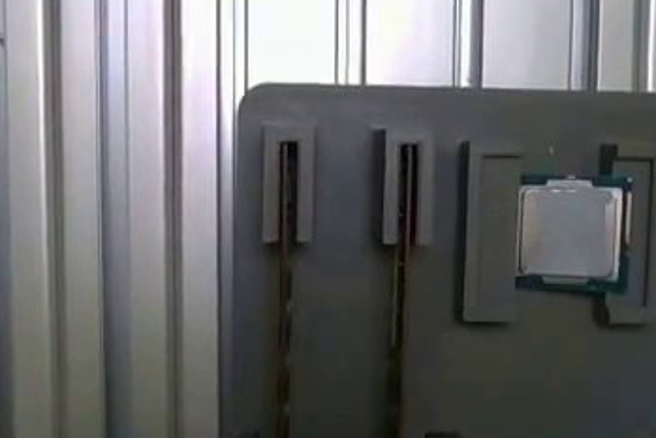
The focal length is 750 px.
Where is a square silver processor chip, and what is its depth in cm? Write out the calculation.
Location: (572, 217)
Opposite edges: (519, 230), (625, 234)
Size in pixels = √((625 − 519)² + (234 − 230)²) = 106 px
Physical size ≈ 3.2 cm
Distance = focal length × physical size / size in pixels = 750 × 3.2 / 106 = 22.6 cm
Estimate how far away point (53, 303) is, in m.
0.251
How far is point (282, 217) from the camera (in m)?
0.231
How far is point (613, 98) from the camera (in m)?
0.241
